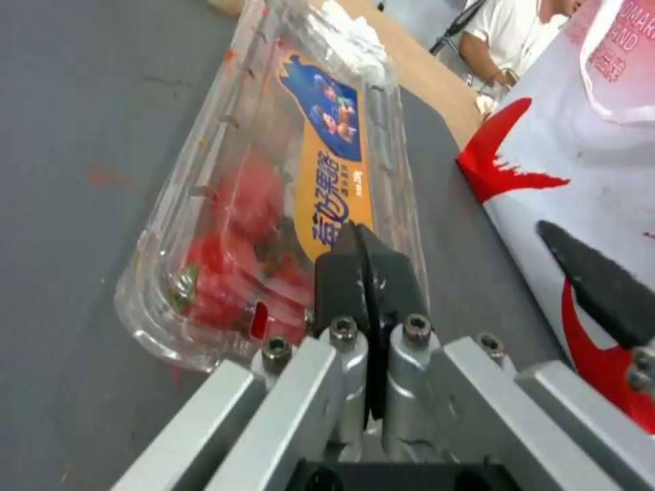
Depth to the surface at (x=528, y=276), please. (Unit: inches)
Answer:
11.5 in
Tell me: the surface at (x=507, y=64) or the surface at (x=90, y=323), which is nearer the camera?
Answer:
The surface at (x=90, y=323)
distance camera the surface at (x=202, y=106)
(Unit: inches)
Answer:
7.1 in
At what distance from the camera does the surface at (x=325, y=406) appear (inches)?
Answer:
3.2 in
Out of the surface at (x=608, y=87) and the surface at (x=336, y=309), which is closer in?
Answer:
The surface at (x=336, y=309)
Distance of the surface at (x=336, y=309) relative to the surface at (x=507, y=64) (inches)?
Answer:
79.0 in
